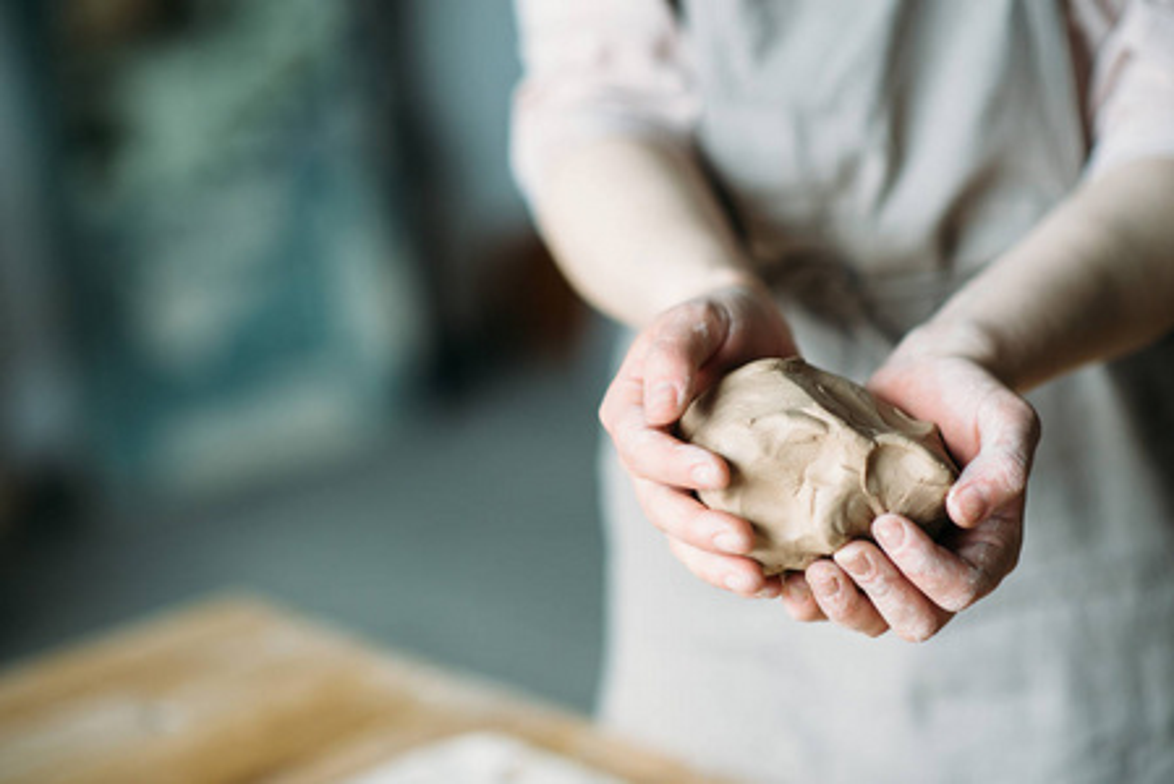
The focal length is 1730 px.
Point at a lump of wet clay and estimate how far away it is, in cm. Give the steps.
Pixel: (817, 461)
Edges: (681, 422), (945, 497)
Size in the image = √((945 - 681)² + (497 - 422)²) = 274 px
Actual size ≈ 12.0 cm
Distance from the camera = focal length × actual size / size in the image = 1730 × 12.0 / 274 = 75.8 cm
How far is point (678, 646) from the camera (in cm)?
97.1
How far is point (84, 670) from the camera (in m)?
1.084
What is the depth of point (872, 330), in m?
0.908
